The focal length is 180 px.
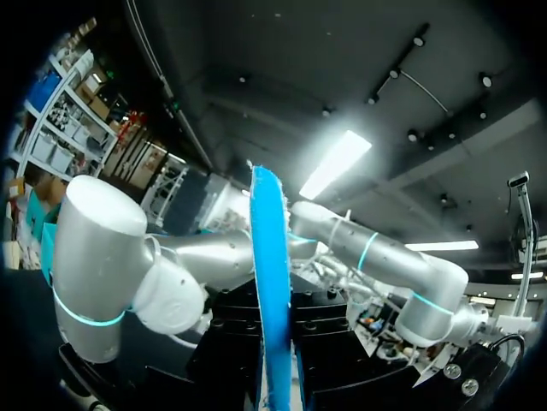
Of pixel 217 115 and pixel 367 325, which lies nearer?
pixel 367 325

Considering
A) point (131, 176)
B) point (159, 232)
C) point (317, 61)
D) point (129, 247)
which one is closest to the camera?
point (129, 247)

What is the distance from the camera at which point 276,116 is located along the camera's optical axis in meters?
3.04

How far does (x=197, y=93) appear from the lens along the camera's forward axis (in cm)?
272.9

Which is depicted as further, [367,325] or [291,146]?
[291,146]

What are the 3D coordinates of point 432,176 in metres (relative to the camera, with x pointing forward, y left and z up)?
(2.237, -2.561, 0.603)

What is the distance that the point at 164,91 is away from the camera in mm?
2330

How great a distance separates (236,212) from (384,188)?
16.993ft

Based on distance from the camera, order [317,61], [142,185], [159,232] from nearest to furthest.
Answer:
[159,232] → [317,61] → [142,185]

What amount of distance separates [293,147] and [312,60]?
215.0 centimetres

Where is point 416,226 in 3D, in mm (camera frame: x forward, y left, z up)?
(3782, -3561, -375)

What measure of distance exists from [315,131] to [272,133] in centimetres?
105.3

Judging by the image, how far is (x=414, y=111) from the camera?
1547 mm

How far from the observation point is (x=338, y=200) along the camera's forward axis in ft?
16.10

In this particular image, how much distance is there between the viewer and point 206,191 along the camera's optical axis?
5.464ft

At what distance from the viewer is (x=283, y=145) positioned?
3.84 meters

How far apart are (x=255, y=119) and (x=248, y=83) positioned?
94.6cm

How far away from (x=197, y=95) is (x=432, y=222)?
577.7cm

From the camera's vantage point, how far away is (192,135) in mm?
4015

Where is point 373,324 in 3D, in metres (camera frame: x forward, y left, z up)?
(1.847, -1.238, -1.498)

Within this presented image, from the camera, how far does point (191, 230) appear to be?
5.340ft

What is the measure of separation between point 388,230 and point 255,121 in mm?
4868

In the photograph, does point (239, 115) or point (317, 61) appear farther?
point (239, 115)
